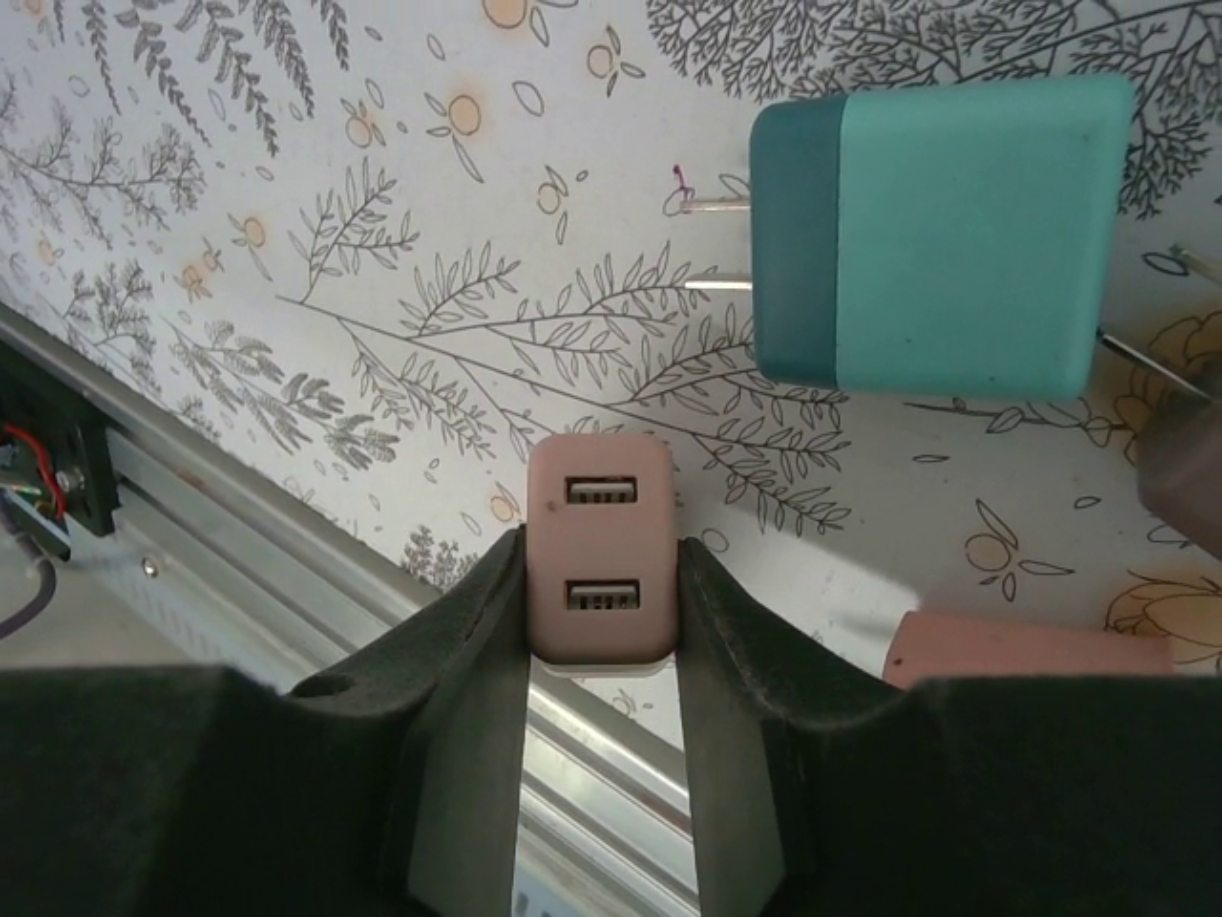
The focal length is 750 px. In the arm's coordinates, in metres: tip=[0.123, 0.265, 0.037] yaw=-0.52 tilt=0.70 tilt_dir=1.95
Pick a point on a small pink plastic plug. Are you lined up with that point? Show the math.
Small pink plastic plug: at (600, 574)
Going straight down, the gripper lands at: (673, 496)
Offset right in the picture ≈ 0.009 m (as if seen from straight overhead; perspective puts the point's pixel left of the landing spot)
Offset up in the picture ≈ 0.008 m (as if seen from straight overhead; perspective puts the point's pixel below the landing spot)
Picture right, in the arm's axes = (cos(yaw), sin(yaw)) = (cos(-0.52), sin(-0.52)) = (0.868, -0.497)
Picture up, in the arm's axes = (-sin(yaw), cos(yaw)) = (0.497, 0.868)
Move = offset right · picture right + offset up · picture up = 0.009 · (0.868, -0.497) + 0.008 · (0.497, 0.868) = (0.012, 0.002) m
New position = tip + move = (0.123, 0.265) + (0.012, 0.002) = (0.135, 0.267) m
Distance to move = √(0.012² + 0.002²) = 0.012 m
Lined up (within 0.02 m)? 0.012 < 0.02, so yes
